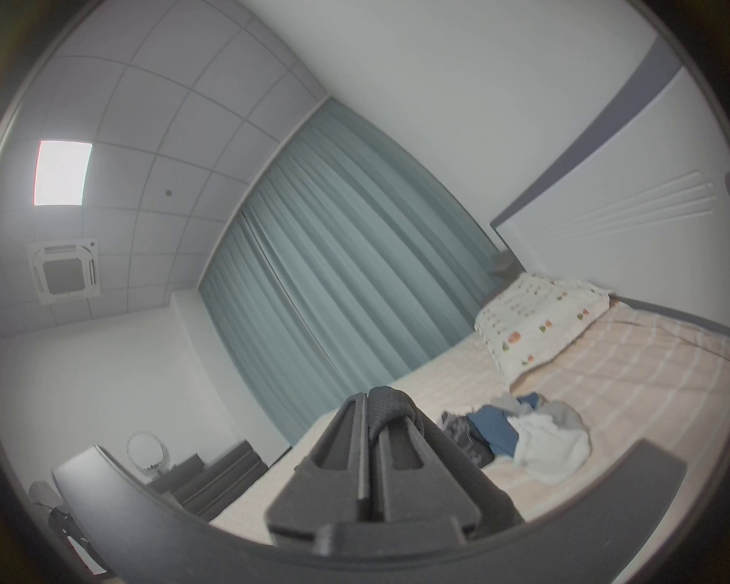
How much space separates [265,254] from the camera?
200.7 cm

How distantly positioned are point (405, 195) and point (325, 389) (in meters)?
1.968

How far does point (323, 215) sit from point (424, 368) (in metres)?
1.508

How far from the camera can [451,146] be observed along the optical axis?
79.0 cm

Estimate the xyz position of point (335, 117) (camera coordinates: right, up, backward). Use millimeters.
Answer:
(-290, 1757, -1566)

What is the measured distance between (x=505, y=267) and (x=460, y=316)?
1.613 feet

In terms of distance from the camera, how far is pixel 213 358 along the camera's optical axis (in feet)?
7.551

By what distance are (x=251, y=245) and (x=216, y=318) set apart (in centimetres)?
137.4

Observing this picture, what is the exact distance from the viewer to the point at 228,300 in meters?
2.357

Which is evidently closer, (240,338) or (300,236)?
(300,236)

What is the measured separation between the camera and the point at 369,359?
169.3 centimetres

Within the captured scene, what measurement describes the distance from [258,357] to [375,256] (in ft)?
6.338

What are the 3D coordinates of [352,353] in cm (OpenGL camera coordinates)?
(-10.6, -55.4, -174.7)

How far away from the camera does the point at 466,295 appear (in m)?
1.381

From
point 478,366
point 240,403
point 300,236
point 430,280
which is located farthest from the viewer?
point 240,403

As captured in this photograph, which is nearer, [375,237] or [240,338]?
[375,237]

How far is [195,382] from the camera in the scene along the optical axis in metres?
2.151

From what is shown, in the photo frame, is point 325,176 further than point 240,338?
No

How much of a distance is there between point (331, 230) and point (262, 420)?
105.23 inches

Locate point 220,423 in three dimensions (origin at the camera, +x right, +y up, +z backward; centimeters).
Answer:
(-201.3, -183.3, -206.1)

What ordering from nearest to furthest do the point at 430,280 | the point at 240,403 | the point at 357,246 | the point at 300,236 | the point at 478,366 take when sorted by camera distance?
the point at 478,366
the point at 430,280
the point at 357,246
the point at 300,236
the point at 240,403

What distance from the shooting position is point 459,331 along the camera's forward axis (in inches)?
55.69

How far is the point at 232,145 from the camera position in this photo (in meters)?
1.405
